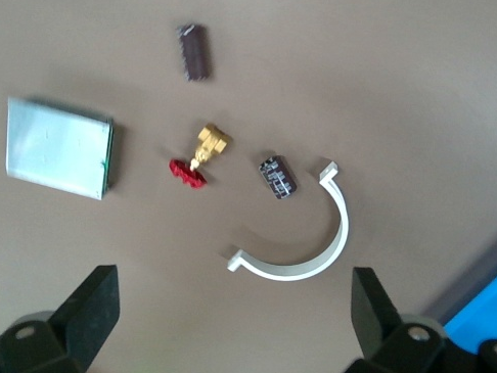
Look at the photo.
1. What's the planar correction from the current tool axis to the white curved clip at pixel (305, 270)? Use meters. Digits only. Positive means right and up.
0.069, -0.141
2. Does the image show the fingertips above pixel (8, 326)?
yes
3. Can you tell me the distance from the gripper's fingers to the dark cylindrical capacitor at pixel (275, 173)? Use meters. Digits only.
0.315
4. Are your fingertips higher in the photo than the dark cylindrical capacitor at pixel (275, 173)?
no
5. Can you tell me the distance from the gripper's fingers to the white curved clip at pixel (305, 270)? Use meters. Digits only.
0.380
